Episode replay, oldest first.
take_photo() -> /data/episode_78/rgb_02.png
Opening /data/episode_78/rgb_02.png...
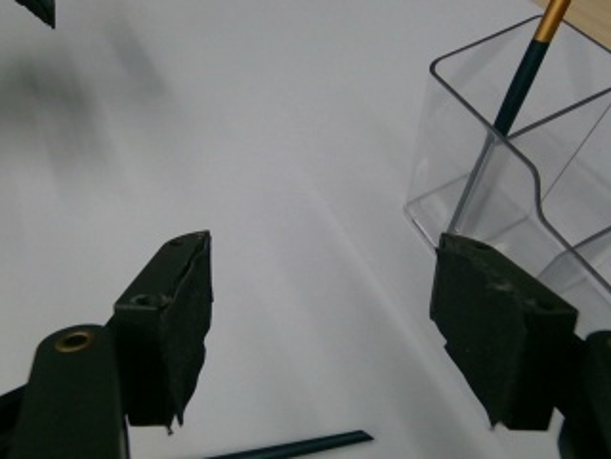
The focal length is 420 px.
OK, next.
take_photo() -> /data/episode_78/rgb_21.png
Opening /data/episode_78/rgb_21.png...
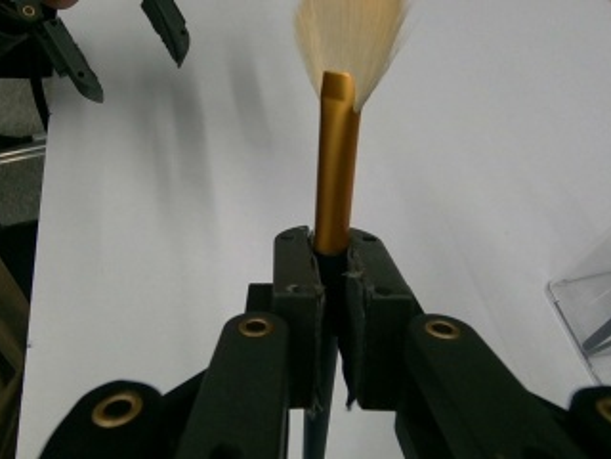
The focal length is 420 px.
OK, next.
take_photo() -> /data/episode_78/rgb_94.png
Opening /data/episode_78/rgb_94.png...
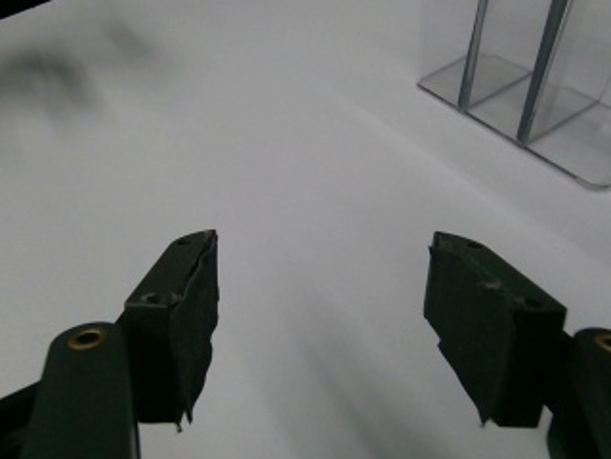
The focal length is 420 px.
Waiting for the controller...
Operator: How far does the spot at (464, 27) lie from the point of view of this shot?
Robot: 215 millimetres
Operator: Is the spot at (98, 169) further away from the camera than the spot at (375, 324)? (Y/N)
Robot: Y
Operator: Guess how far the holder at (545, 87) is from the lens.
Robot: 192 millimetres
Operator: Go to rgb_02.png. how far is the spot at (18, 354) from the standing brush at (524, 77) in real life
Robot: 295 millimetres
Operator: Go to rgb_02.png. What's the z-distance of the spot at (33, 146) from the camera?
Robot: 315 millimetres
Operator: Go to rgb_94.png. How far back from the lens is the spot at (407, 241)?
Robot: 193 millimetres
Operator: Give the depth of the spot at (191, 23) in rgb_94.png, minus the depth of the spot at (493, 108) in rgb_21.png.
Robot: 66 millimetres
